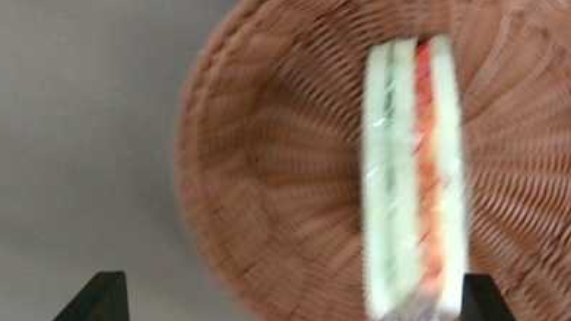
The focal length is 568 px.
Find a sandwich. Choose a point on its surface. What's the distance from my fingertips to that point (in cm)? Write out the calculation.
Where the fingertips would meet: pixel (298, 280), depth ≈ 16.3 cm
Sandwich: pixel (415, 180), depth ≈ 28.8 cm
Ahead = object depth − fingertip depth = 28.8 − 16.3 = 12.5 cm
Right of the fingertips ≈ 5.0 cm
Down from the fingertips ≈ -1.1 cm
Straight-line distance = √(ahead² + right² + down²) = √(12.5² + 5.0² + (-1.1)²) = 13.5 cm
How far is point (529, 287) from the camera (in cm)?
37.7
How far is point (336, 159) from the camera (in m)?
0.37
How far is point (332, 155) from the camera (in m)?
0.37
